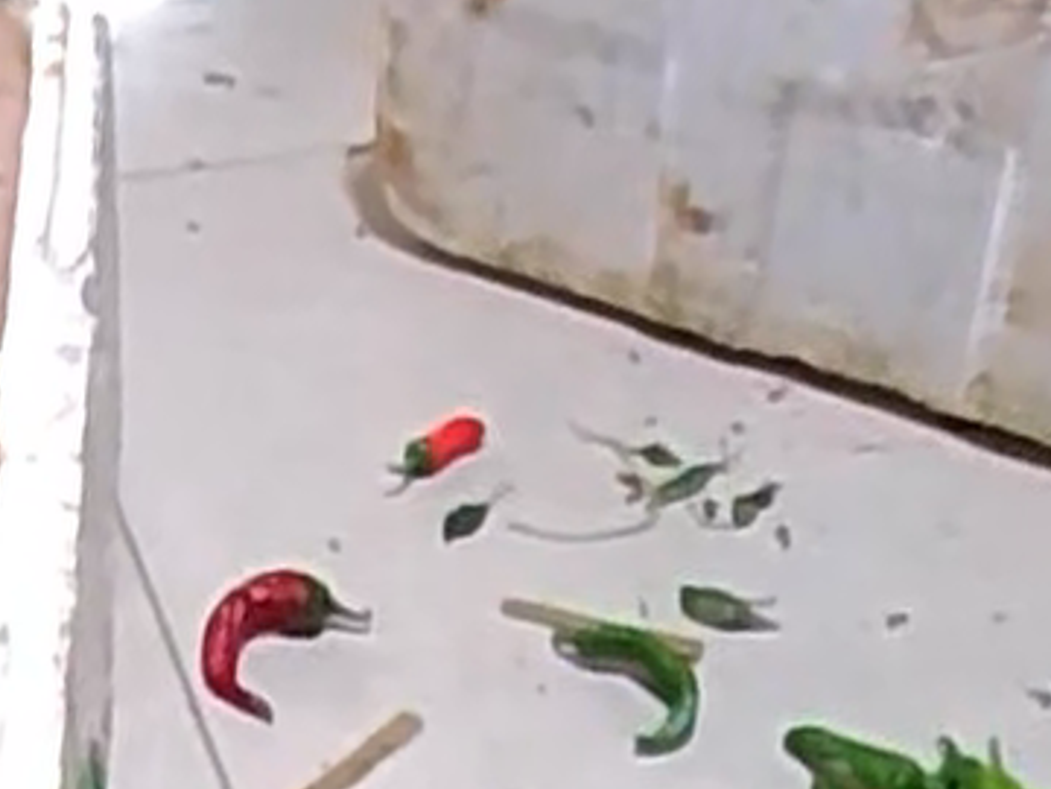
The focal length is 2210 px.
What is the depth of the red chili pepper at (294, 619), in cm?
94.4
